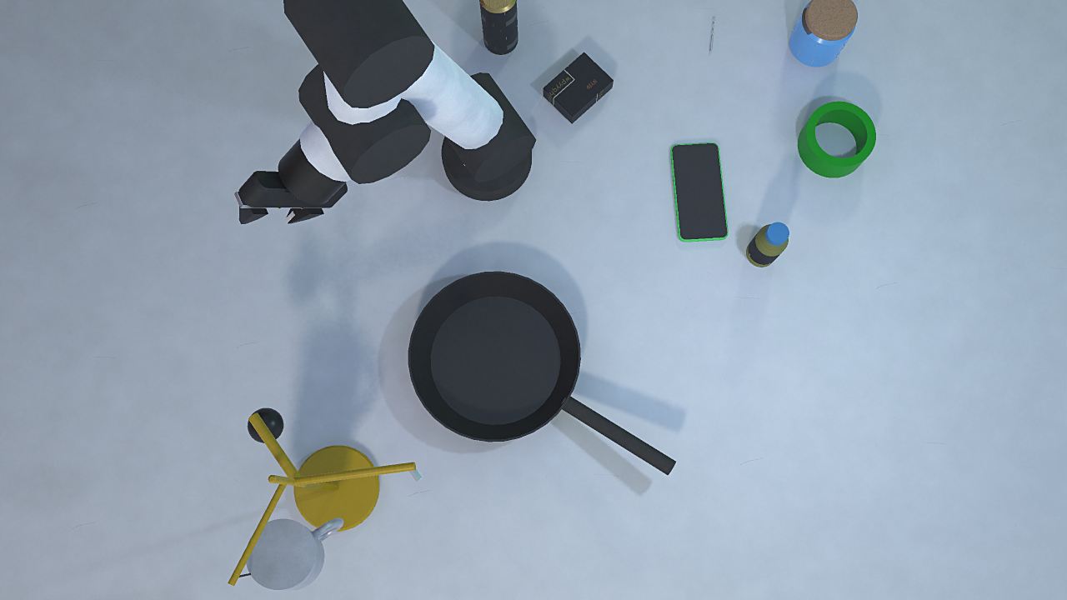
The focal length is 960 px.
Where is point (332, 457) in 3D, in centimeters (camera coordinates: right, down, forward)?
(-27.9, 21.8, 132.8)

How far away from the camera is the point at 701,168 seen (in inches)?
56.15

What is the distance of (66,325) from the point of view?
138.3 centimetres

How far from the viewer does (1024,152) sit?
1440mm

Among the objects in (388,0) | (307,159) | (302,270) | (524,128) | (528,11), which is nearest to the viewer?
(388,0)

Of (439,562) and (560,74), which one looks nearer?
(439,562)

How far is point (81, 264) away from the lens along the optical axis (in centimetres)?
140.4

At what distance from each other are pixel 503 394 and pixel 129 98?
731 mm

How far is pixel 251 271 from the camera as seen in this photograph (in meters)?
1.401

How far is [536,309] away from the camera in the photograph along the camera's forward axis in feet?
4.535

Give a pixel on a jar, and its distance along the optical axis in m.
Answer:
(823, 31), 1.380 m

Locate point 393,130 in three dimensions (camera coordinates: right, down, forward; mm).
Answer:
(-146, -176, 994)

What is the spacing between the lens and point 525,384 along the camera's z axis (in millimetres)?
1360

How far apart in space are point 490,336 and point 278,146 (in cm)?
43.6

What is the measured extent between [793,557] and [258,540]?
71.0 cm

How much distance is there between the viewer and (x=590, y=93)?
4.694ft

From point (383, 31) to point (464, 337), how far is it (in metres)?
0.590

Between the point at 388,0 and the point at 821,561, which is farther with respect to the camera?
the point at 821,561
